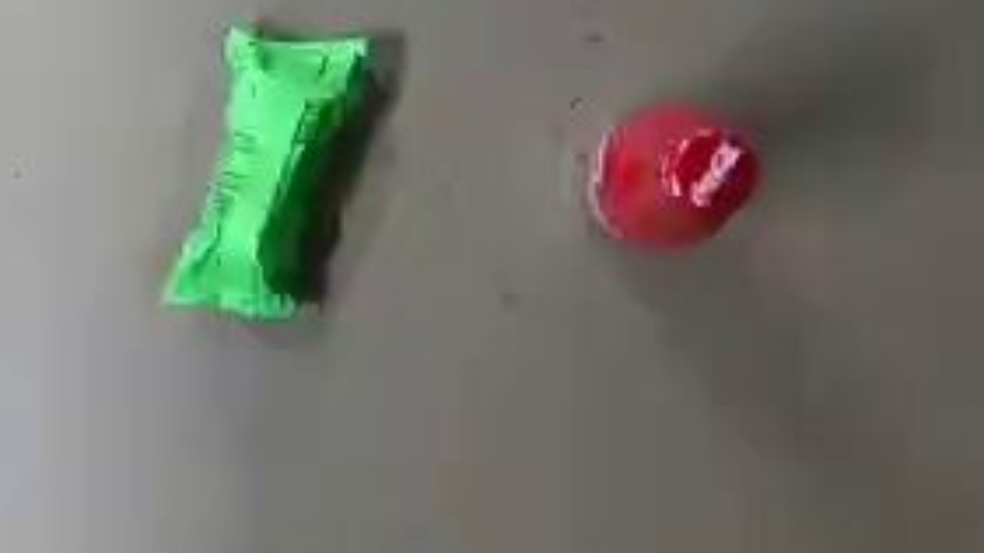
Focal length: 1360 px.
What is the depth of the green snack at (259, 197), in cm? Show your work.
Actual size ≈ 11.6 cm
Endpoints: (232, 311), (298, 39)
Size in pixels = √((298 − 232)² + (311 − 39)²) = 280 px
Distance from the camera = focal length × actual size ÷ size in pixels = 1360 × 11.6 ÷ 280 = 56.3 cm
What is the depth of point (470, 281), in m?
0.595
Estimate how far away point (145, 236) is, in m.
0.604
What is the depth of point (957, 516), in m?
0.593
